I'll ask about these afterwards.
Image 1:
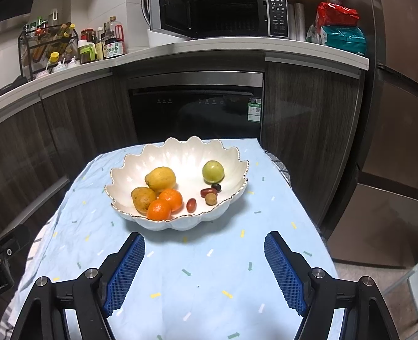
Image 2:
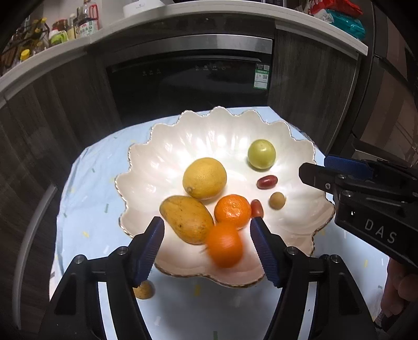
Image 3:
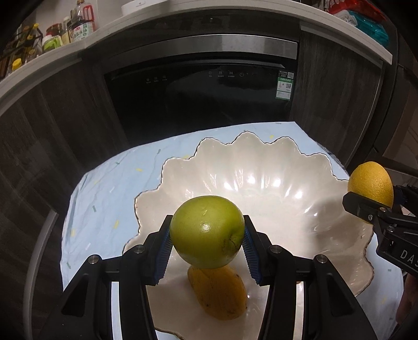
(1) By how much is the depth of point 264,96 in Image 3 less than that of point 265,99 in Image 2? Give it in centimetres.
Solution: 7.7 cm
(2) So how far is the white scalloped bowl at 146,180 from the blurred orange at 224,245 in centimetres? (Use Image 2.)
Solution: 13.9 cm
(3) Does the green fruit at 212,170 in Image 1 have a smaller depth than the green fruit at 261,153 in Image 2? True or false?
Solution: False
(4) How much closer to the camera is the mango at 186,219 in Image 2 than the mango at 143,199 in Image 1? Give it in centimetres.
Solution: 16.2 cm
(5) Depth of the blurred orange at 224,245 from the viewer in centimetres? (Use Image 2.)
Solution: 14.1 cm
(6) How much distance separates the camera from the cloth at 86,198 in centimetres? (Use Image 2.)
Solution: 22.8 cm
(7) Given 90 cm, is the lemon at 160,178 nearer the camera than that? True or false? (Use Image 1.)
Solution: True
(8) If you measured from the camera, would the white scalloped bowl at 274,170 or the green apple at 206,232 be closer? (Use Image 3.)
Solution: The green apple
